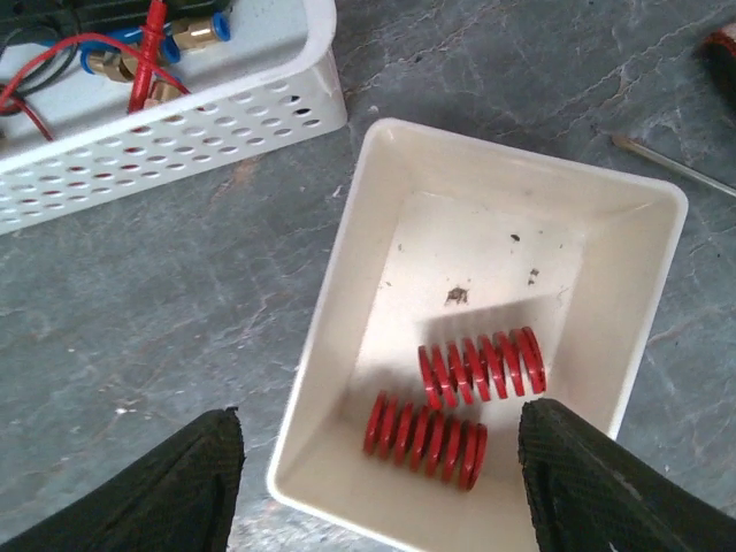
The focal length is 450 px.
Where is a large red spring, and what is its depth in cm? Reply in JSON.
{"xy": [487, 361], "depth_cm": 19.1}
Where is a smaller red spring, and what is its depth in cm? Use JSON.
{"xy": [451, 443], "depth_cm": 19.0}
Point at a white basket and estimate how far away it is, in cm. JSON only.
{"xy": [280, 106], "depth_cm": 18.5}
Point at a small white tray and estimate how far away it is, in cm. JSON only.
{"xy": [441, 200], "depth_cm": 22.1}
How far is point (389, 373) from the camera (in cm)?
22.4
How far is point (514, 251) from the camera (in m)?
0.215
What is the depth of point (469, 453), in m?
0.188
